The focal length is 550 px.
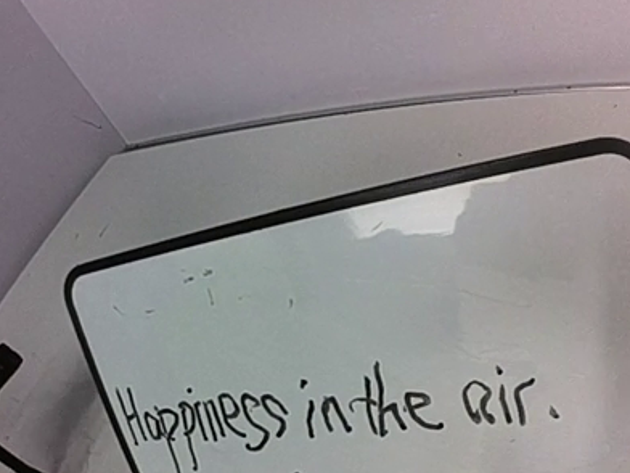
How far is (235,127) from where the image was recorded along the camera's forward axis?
2.822 feet

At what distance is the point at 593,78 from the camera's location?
56.2 centimetres

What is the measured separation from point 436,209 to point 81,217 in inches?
29.09

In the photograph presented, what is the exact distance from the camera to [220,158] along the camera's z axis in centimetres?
74.2

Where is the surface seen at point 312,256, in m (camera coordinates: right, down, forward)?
(-0.001, 0.009, 0.237)

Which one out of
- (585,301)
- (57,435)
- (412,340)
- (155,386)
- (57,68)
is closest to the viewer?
(585,301)

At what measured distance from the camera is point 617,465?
7.90 inches

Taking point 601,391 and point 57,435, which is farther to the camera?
point 57,435

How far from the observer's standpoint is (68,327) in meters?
0.617

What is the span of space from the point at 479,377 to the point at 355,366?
0.055 meters

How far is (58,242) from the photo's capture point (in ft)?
2.622

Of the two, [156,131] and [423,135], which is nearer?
[423,135]

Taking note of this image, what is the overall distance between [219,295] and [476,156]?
13.85 inches

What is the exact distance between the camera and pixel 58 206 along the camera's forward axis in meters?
0.886

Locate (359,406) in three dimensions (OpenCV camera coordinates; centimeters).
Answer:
(2.1, 7.6, 24.2)

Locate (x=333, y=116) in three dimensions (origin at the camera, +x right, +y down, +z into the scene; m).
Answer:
(0.024, -0.151, 0.690)

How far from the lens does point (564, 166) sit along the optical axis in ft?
0.627

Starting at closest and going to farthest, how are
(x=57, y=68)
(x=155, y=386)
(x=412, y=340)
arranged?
(x=412, y=340)
(x=155, y=386)
(x=57, y=68)

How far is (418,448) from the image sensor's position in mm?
235

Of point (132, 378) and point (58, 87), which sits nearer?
point (132, 378)

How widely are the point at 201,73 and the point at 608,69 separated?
56.0 cm

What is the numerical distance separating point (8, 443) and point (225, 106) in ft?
1.882

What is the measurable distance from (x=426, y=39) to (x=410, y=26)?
0.024 m
